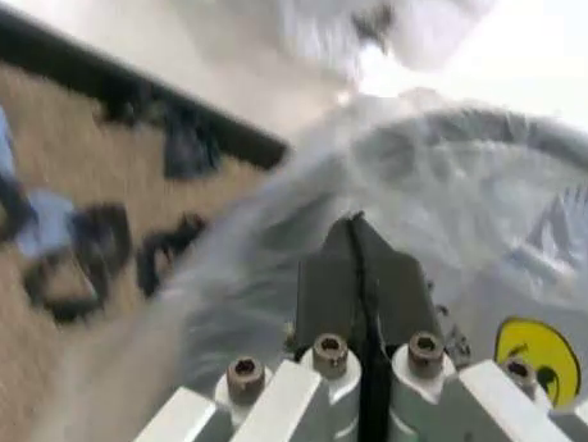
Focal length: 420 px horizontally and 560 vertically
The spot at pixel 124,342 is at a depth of 0.397 metres.
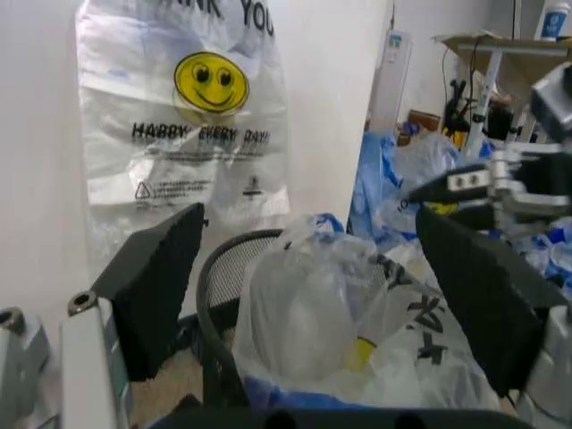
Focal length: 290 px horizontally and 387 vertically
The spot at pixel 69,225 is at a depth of 0.385 metres.
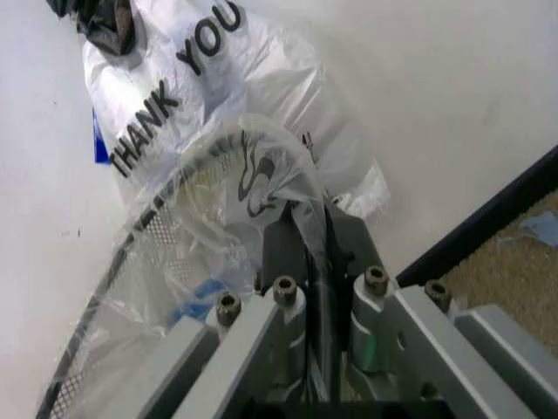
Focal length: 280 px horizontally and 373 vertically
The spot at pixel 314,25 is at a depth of 0.351 metres.
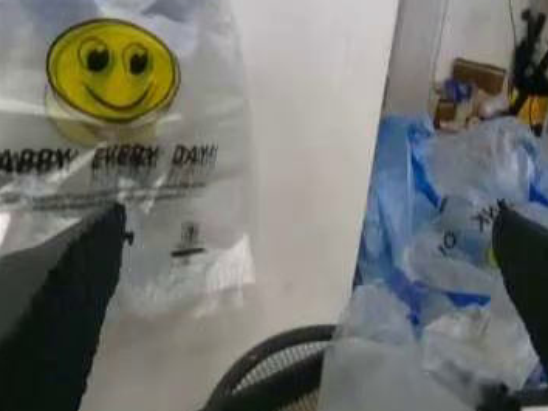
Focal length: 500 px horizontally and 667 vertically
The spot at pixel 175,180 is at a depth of 0.472 metres.
